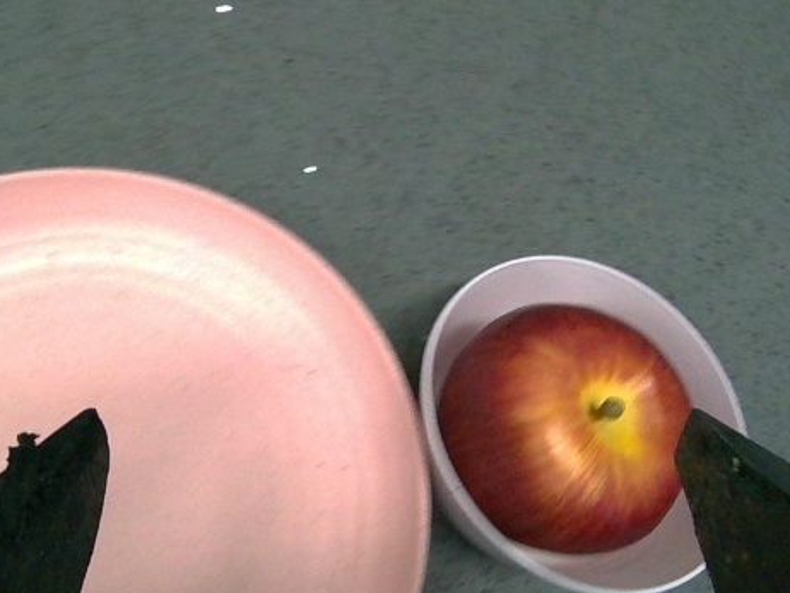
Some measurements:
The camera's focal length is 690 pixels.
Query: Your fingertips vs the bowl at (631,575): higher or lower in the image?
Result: Higher.
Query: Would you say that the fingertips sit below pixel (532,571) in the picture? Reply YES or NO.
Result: NO.
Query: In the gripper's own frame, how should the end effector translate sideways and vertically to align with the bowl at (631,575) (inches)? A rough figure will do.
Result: 3 inches right, 4 inches down.
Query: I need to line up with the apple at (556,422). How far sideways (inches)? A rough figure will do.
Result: 2 inches right.
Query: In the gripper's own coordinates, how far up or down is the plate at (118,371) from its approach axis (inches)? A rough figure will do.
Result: 3 inches down.
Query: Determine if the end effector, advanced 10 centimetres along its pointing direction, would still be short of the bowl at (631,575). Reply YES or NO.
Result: NO.
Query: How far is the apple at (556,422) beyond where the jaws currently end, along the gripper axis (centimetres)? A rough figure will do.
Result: 8 centimetres.
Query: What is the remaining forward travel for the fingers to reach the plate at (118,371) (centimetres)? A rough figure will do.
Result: 12 centimetres.
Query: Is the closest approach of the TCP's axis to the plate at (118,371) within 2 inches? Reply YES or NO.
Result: NO.
